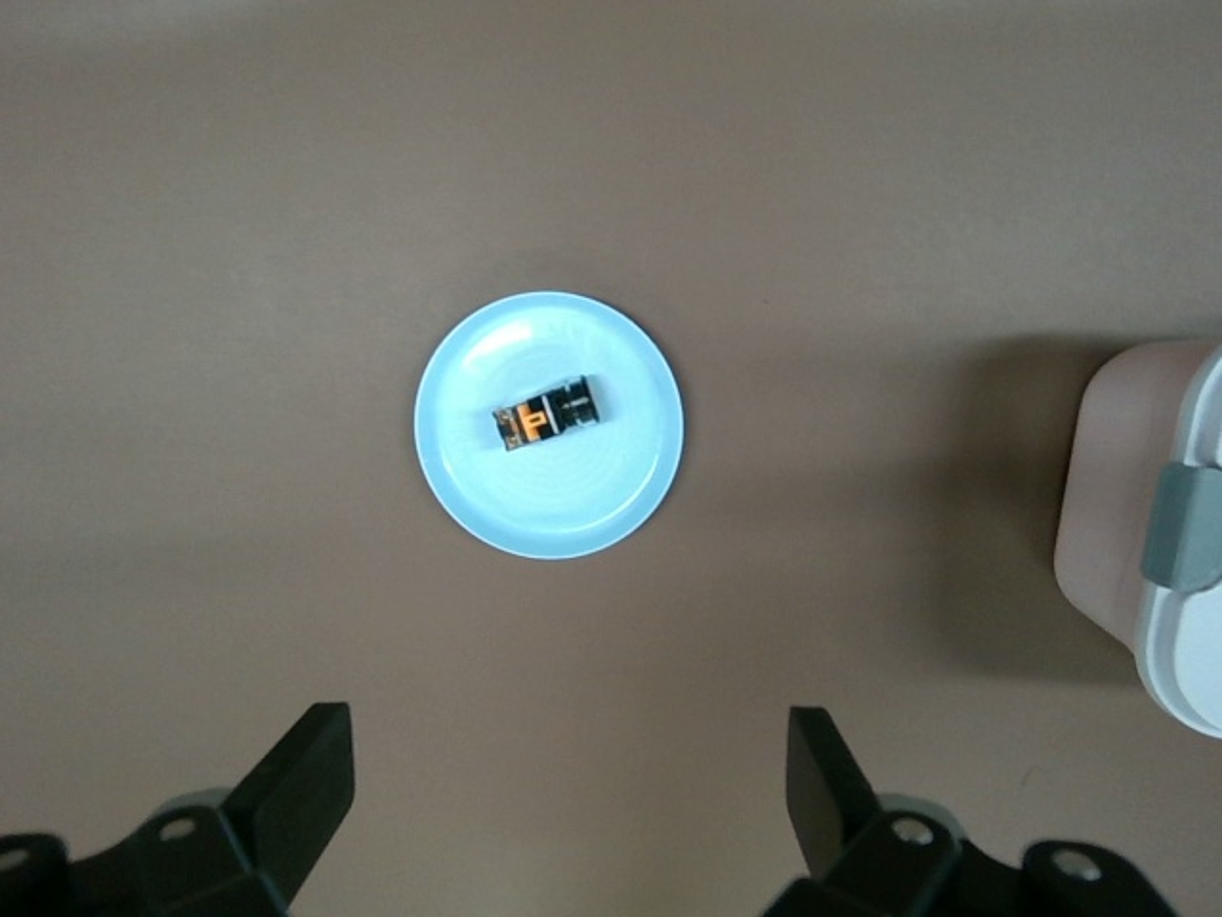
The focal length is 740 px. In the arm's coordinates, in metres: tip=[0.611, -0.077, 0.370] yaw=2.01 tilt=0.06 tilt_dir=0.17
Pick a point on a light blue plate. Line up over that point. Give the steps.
Light blue plate: pixel (558, 497)
Where the gripper would land: (611, 479)
Gap right in the image ≈ -0.038 m
Gap up in the image ≈ -0.013 m
Image right, in the arm's axes = (cos(yaw), sin(yaw)) = (cos(2.01), sin(2.01)) = (-0.425, 0.905)
Image up, in the arm's axes = (-sin(yaw), cos(yaw)) = (-0.905, -0.425)
Move = gap right × image right + gap up × image up = -0.038 × (-0.425, 0.905) + (-0.013) × (-0.905, -0.425) = (0.028, -0.029) m
Goal = tip + move = (0.611, -0.077) + (0.028, -0.029) = (0.639, -0.106) m
Distance to move = √(0.028² + (-0.029)²) = 0.040 m
Lined up to begin with (within 0.02 m)? 0.040 ≥ 0.02, so no
